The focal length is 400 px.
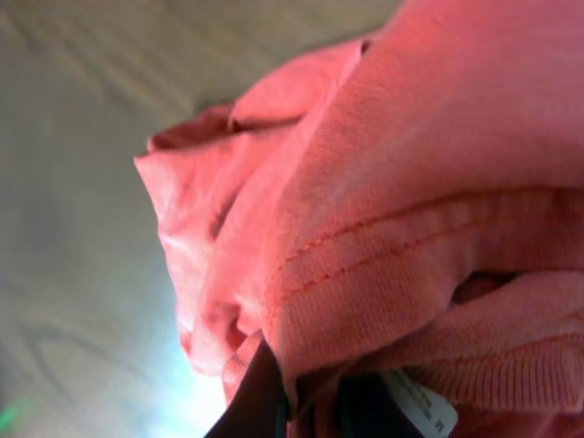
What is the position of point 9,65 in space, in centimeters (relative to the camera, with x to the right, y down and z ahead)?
(-20.5, -11.2, 29.3)

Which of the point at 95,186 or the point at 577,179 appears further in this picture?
the point at 95,186

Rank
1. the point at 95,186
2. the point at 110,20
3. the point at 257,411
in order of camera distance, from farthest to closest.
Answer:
the point at 95,186, the point at 110,20, the point at 257,411

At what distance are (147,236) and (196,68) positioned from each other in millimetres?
119

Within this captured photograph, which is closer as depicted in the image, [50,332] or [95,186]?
[95,186]

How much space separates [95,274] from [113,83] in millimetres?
141

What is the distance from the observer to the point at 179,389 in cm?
30.0

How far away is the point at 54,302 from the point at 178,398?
0.419 feet

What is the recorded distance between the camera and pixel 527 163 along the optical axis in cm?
14.7

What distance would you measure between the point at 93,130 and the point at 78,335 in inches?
6.45

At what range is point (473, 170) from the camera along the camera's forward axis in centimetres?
14.4

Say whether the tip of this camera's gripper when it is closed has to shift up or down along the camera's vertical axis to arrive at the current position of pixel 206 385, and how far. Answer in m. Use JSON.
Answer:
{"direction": "down", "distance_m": 0.087}

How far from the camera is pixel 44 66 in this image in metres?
0.283

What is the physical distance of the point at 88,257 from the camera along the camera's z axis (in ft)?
0.998

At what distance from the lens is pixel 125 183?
0.279 m

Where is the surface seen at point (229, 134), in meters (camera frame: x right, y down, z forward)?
(-0.037, -0.050, 0.236)

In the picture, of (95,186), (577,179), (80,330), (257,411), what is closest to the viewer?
(257,411)

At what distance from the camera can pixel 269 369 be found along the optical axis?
7.2 cm

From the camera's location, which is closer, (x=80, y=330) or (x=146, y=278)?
(x=146, y=278)

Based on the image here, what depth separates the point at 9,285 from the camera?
338 mm

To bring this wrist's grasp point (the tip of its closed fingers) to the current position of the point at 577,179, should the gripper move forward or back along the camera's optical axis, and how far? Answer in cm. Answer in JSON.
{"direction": "forward", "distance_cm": 5.5}

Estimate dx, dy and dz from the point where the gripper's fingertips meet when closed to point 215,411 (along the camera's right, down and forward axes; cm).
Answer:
(-6.0, 10.8, 19.8)

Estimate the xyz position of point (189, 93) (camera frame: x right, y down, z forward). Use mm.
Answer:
(-64, -79, 250)

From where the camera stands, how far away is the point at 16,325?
345mm

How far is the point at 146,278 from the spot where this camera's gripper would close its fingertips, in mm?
224

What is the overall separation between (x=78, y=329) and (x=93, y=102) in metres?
0.177

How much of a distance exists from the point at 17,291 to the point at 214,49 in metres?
0.262
